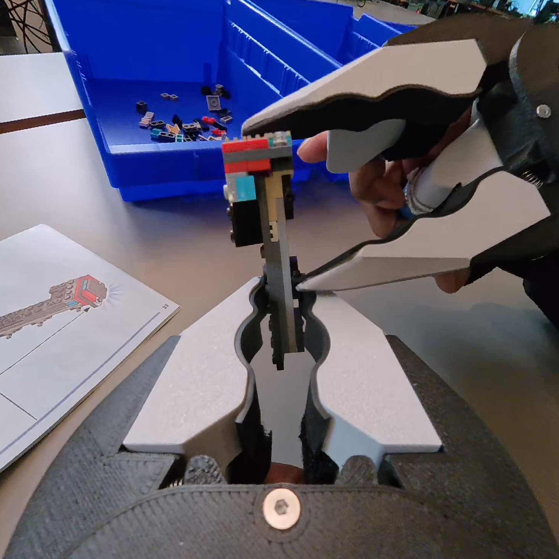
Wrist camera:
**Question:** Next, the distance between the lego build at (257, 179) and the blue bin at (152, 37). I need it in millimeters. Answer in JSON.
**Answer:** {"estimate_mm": 423}

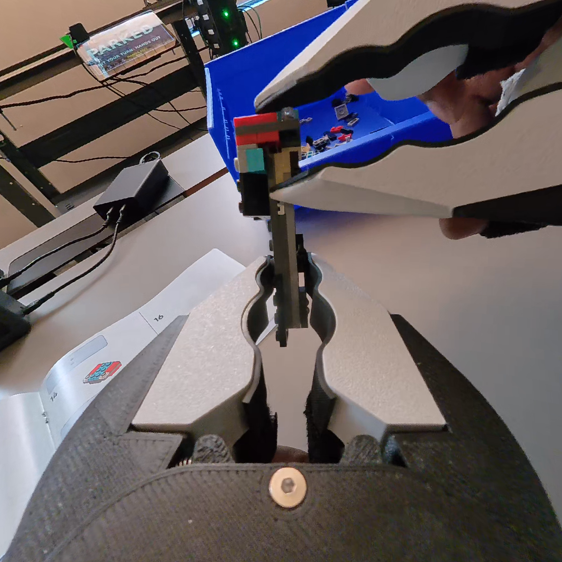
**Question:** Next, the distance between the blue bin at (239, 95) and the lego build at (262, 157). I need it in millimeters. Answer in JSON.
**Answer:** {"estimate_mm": 424}

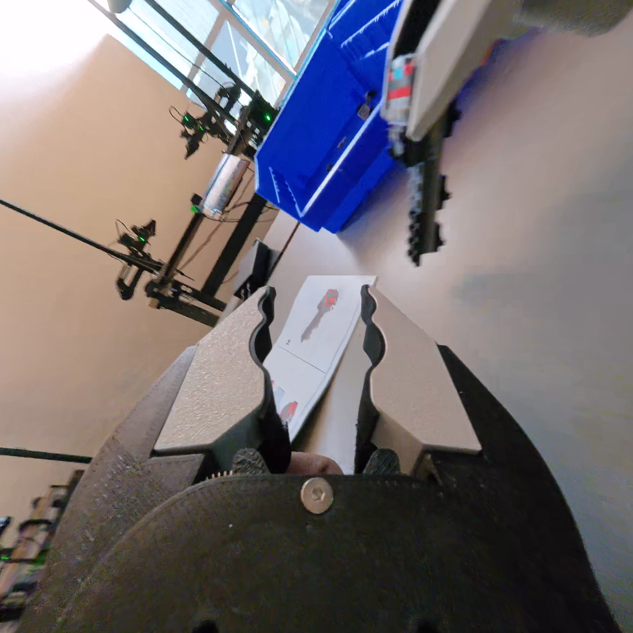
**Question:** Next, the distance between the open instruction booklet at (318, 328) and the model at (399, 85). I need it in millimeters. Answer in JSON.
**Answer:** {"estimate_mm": 193}

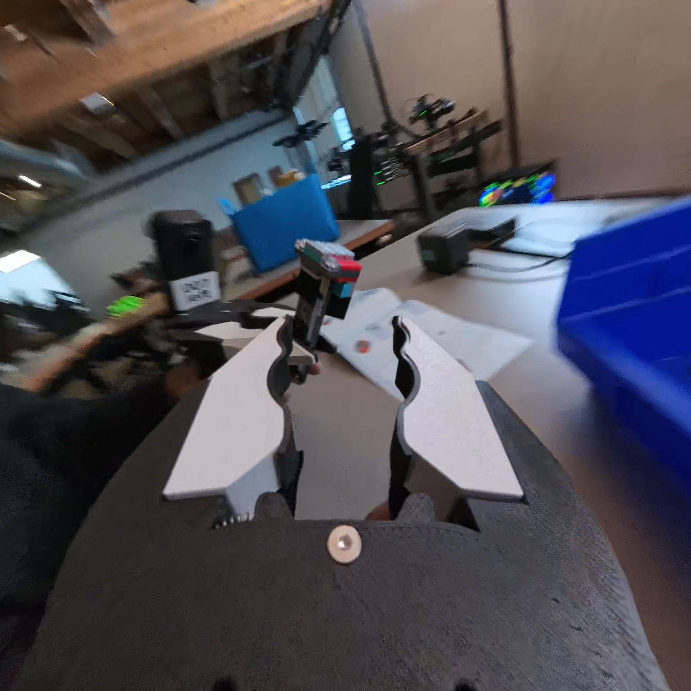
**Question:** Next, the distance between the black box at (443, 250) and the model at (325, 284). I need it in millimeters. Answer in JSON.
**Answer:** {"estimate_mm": 332}

